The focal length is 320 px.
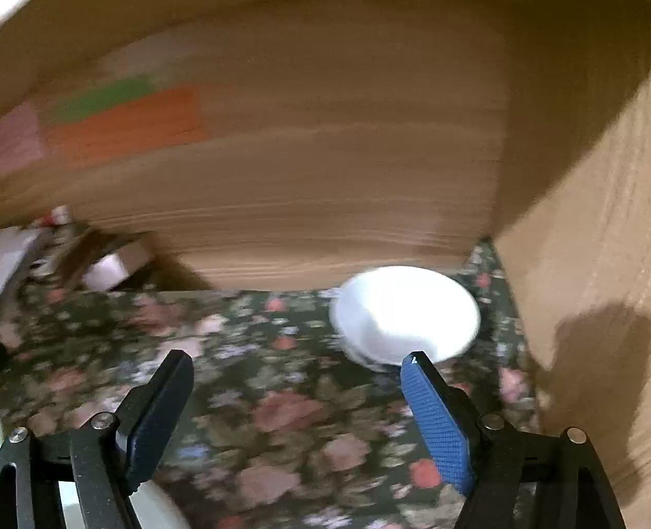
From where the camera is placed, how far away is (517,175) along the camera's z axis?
273 millimetres

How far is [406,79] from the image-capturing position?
0.851 ft

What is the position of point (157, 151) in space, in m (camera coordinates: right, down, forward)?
(-0.180, -0.125, 0.301)

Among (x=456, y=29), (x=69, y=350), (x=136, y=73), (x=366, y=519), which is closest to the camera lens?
(x=366, y=519)

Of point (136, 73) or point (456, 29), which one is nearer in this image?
point (456, 29)

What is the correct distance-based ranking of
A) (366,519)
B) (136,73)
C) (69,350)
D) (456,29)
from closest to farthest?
(366,519), (456,29), (136,73), (69,350)

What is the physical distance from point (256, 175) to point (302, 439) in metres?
0.261

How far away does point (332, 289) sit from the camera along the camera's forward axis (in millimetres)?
402

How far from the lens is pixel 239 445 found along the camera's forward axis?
23.7cm

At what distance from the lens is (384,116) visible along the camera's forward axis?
0.283m

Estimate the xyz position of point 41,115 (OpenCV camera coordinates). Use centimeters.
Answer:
(-35.0, -19.6, 25.1)

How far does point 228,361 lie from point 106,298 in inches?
6.27

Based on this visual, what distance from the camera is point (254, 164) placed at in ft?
1.036

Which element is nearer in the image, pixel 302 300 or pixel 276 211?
pixel 276 211

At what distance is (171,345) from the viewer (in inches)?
12.91

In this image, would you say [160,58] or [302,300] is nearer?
[160,58]

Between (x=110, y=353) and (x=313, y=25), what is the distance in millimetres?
417

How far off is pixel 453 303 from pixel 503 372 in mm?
92

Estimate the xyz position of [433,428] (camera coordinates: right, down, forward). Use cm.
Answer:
(3.3, 4.9, 8.4)

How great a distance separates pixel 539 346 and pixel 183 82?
1.372 feet

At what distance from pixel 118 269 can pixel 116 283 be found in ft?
0.070

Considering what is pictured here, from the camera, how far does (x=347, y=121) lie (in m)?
0.289

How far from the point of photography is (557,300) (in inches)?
8.46
